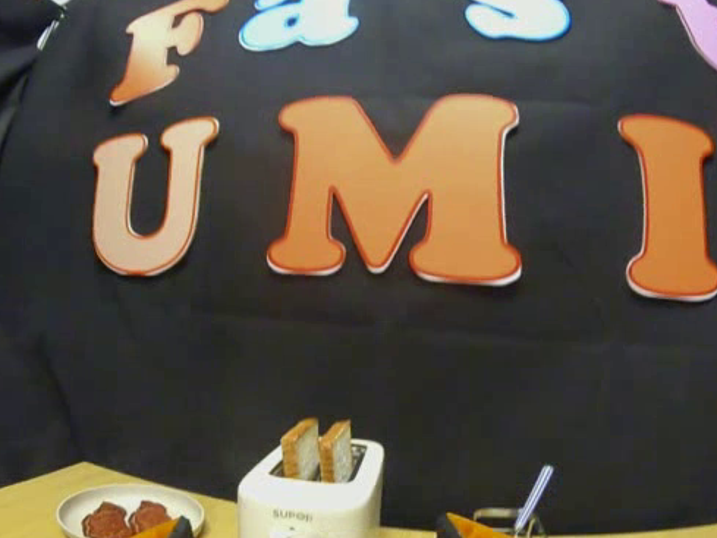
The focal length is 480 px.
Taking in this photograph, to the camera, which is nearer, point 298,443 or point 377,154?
point 298,443

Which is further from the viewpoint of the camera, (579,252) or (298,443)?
(579,252)

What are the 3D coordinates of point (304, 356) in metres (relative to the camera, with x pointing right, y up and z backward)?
(-0.071, -0.133, -0.624)

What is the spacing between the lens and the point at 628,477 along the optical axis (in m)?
0.496

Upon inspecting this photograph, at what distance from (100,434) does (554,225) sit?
0.817m

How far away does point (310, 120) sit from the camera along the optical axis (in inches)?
26.67

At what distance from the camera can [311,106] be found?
0.682 m

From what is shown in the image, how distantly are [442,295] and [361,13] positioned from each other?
1.824ft

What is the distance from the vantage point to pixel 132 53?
2.807ft

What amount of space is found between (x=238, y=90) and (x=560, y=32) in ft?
1.740

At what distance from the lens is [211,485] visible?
63.7 cm

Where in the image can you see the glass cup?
[505, 524]

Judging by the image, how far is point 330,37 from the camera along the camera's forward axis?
0.714 m

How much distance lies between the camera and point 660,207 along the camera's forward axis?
0.541m

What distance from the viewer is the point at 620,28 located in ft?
1.967

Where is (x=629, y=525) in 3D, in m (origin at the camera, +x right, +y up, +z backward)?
(0.380, -0.374, -0.482)

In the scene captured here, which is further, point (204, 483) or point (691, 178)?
point (204, 483)

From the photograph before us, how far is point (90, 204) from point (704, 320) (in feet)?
3.341
